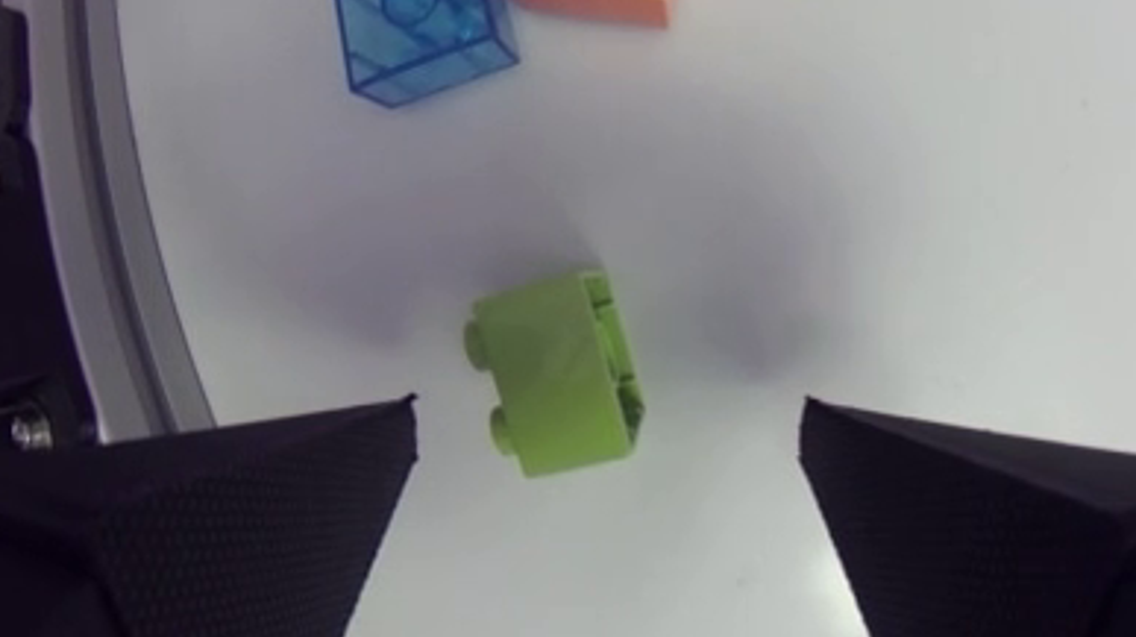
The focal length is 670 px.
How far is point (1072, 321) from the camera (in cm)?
12.5
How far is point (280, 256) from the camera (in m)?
0.146
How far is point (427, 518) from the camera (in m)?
0.141
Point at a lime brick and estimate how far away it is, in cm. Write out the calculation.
Position in the image: (559, 371)
Edges: (526, 282), (583, 464)
Size in the image = sqrt((583 - 526)^2 + (464 - 282)^2) = 191 px
Actual size ≈ 3.2 cm
Depth = focal length * actual size / size in the image = 670 * 3.2 / 191 = 11.2 cm
